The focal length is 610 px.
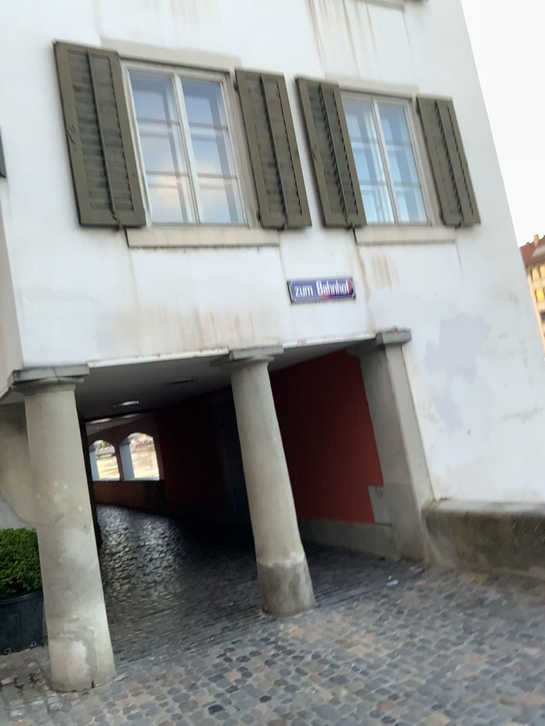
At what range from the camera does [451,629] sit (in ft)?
13.1

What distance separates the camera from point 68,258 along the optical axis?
460 centimetres

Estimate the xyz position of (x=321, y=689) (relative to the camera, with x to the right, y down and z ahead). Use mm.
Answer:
(286, 1928, 3500)

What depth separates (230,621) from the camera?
4797mm

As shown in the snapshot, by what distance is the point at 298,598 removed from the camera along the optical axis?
15.6 feet

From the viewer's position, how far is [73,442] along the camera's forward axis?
14.3 ft

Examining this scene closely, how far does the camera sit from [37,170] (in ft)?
14.9

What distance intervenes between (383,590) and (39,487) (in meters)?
2.81

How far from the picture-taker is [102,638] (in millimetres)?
4199

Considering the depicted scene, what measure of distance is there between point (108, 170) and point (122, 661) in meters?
3.67

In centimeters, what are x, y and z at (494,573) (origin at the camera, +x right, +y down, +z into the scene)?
(182, 178, 497)

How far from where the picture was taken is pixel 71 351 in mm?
4465

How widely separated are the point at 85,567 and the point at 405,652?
2.23m

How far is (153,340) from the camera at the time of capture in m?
4.79

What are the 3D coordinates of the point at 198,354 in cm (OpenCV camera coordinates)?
(-59, -1, 493)
